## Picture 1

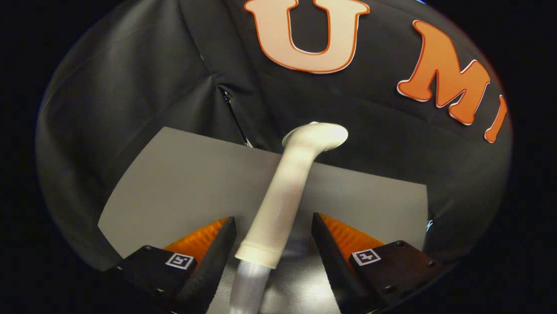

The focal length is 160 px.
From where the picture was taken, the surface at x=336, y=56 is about 0.375 meters away.
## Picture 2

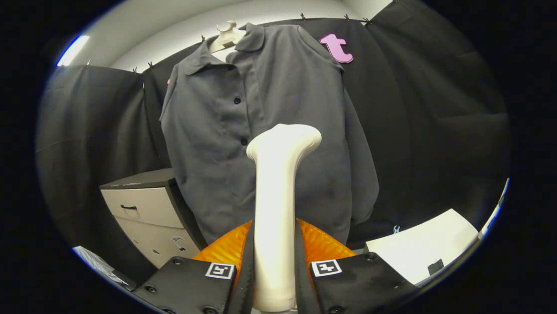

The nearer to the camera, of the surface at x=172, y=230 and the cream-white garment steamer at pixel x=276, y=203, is the cream-white garment steamer at pixel x=276, y=203.
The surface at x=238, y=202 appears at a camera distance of 0.335 meters.
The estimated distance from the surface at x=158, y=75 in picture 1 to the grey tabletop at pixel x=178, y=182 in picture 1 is 0.481 meters.
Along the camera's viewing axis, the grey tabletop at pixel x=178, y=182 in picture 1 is 0.231 meters out.
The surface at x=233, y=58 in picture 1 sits 0.507 meters from the camera.
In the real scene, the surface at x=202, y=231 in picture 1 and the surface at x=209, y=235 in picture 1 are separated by 0.009 meters, point to point.
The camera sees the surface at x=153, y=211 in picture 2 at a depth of 0.388 meters.
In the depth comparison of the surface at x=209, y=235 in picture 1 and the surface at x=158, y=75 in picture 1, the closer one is the surface at x=209, y=235 in picture 1.
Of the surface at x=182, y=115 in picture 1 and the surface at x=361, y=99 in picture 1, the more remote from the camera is the surface at x=182, y=115 in picture 1.
